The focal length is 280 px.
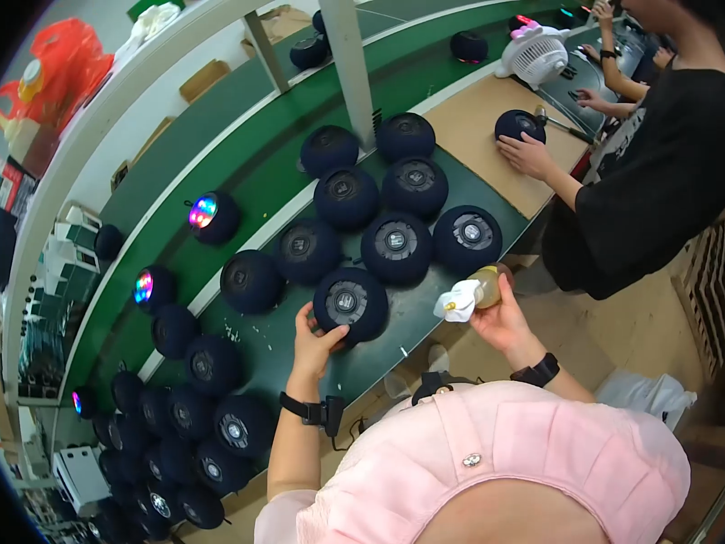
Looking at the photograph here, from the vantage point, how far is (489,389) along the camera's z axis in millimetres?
251

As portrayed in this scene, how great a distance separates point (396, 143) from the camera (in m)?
0.549

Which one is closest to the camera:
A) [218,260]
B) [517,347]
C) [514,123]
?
[517,347]

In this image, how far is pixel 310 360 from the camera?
41.4 cm

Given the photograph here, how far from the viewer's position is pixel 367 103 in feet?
1.687

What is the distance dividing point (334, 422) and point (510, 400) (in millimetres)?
294

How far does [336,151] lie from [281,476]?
0.637 m

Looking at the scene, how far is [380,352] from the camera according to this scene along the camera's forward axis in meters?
0.529

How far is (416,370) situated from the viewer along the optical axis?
1214 millimetres

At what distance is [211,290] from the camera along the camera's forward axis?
613mm

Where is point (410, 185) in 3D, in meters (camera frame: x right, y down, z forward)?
(0.090, -0.166, 0.511)

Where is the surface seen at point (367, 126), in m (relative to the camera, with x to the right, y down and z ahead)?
(0.008, -0.328, 0.569)

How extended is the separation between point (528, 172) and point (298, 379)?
0.603m

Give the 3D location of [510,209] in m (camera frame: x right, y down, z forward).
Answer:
(0.334, -0.143, 0.557)

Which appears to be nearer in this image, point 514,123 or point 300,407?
point 300,407

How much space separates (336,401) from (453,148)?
23.93 inches

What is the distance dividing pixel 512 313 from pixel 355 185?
0.367 m

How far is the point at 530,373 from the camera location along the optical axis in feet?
1.053

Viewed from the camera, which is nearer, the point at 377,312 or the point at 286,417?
the point at 286,417

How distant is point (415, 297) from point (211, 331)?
19.18 inches

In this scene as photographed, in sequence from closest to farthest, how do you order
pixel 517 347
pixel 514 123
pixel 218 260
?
1. pixel 517 347
2. pixel 514 123
3. pixel 218 260

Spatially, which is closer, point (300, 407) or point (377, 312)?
point (300, 407)

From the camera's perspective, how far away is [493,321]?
1.373ft
